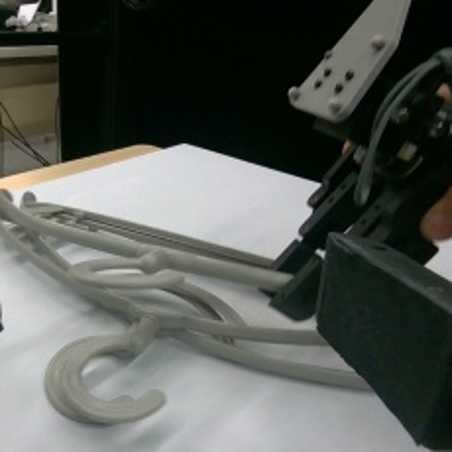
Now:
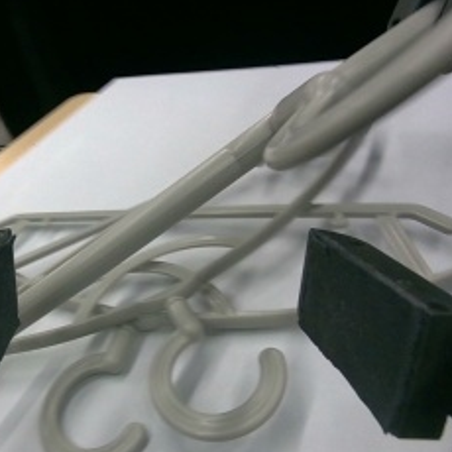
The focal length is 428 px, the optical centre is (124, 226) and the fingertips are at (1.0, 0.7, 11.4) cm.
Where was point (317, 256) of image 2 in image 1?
[339, 260]
